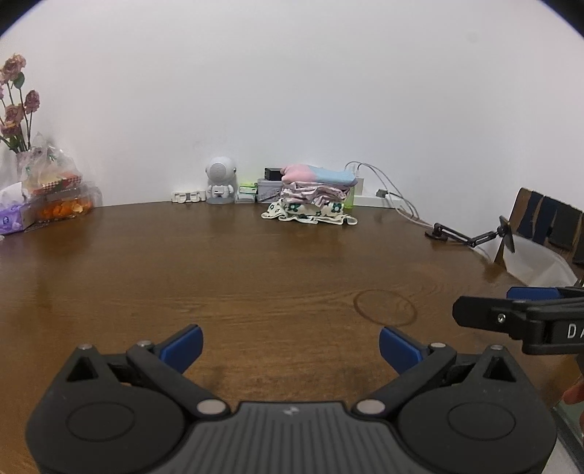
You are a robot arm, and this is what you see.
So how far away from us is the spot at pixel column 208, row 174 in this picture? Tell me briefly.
Roughly 0.702 meters.
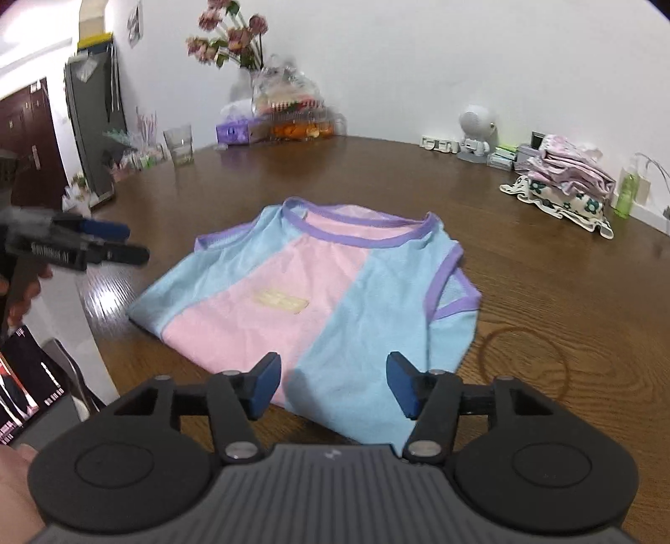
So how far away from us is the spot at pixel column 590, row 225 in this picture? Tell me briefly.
Roughly 0.347 meters.
